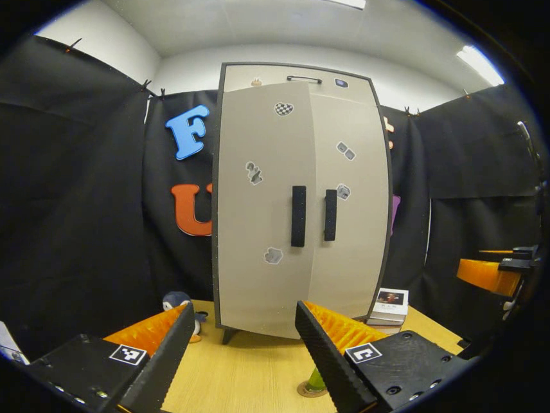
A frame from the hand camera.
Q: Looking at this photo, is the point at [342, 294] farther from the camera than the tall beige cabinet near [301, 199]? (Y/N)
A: Y
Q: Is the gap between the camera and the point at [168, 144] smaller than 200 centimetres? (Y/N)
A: Y
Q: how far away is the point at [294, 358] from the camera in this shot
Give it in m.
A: That's 0.485 metres.
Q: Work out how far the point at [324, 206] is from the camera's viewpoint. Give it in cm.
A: That's 47.0 centimetres.
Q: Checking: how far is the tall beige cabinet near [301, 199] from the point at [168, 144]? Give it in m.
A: Estimated: 0.937 metres.
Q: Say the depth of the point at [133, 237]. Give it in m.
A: The camera is 0.853 metres from the point at [133, 237].
